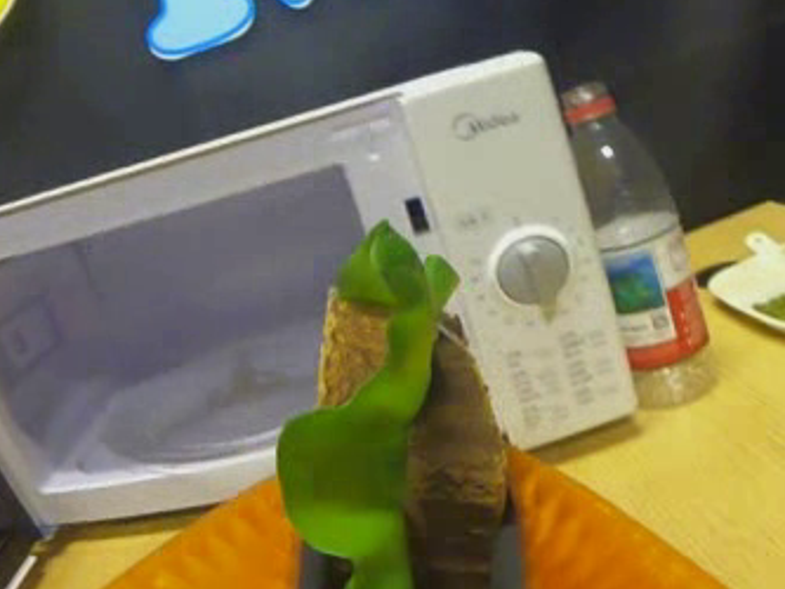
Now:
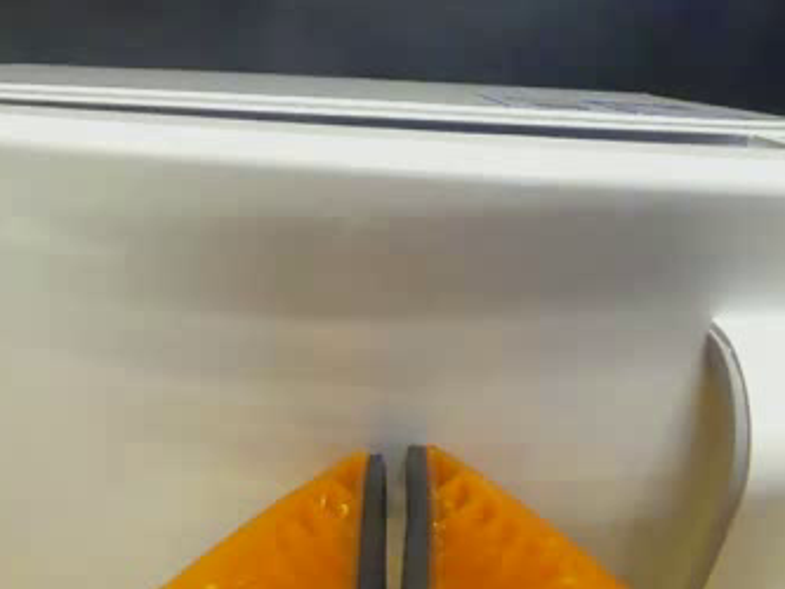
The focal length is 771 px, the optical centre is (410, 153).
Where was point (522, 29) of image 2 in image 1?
[362, 54]
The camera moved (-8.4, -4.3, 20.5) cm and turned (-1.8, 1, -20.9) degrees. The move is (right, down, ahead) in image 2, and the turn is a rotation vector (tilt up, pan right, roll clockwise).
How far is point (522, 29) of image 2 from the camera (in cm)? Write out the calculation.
Same point in image 1: (362, 54)
Lens distortion: too large to triangulate
Depth by eye ≈ 50.7 cm
